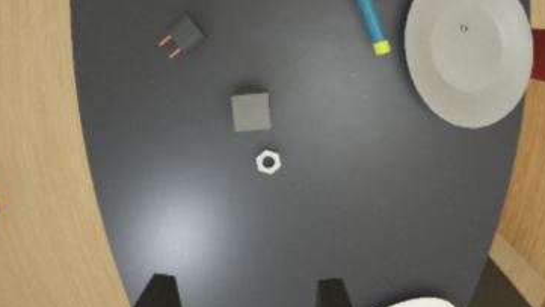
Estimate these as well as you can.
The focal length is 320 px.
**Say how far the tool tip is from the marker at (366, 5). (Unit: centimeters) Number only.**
32.1

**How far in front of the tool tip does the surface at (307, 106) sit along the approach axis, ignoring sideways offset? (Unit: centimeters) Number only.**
28.8

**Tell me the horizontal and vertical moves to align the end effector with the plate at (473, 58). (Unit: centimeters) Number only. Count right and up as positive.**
25.9, 9.5

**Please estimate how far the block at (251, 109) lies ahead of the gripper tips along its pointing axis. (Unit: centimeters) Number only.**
24.9

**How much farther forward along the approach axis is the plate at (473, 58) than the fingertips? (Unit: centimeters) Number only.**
28.5

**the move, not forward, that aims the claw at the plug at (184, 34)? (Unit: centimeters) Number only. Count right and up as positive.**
-8.8, 10.6

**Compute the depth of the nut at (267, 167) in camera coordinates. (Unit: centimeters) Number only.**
38.4

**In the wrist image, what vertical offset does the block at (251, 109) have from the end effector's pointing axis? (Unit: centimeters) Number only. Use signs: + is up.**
2.3

